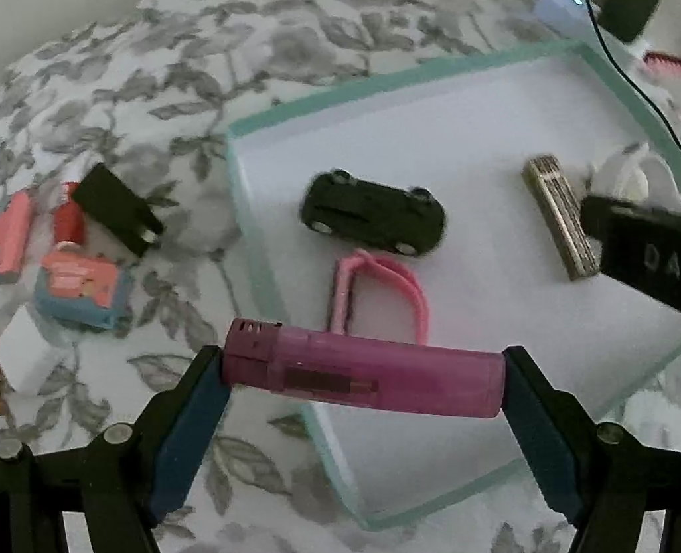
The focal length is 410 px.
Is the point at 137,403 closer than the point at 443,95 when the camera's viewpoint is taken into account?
Yes

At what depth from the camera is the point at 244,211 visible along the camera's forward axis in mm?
215

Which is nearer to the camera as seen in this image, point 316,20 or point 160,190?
point 160,190

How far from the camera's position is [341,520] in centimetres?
17.4

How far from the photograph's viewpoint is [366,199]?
0.20 meters

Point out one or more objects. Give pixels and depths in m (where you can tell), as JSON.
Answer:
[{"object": "black toy car", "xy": [372, 213], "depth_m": 0.202}, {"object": "blue-and-pink toy", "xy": [77, 289], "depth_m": 0.205}, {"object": "grey floral bedspread", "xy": [296, 20], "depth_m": 0.306}, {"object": "metal watch strap", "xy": [558, 216], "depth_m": 0.206}, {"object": "pink band", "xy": [382, 293]}, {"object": "black charger", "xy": [117, 210], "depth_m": 0.204}]

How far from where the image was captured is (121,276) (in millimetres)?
213

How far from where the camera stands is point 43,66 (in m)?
0.33

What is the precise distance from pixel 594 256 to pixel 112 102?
374 millimetres

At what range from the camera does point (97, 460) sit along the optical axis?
2.67 inches

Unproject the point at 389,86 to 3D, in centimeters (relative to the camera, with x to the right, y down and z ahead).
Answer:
(3.1, -12.3, 24.3)

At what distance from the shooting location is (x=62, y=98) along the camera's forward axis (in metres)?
0.30

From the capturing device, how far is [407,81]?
24.4cm

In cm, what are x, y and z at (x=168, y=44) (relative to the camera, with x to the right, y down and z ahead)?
(-16.3, -21.1, 31.0)

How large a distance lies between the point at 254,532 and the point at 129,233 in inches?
6.84

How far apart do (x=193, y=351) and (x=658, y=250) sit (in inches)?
8.29

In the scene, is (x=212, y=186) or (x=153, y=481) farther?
(x=212, y=186)

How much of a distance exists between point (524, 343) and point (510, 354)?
10.2 centimetres
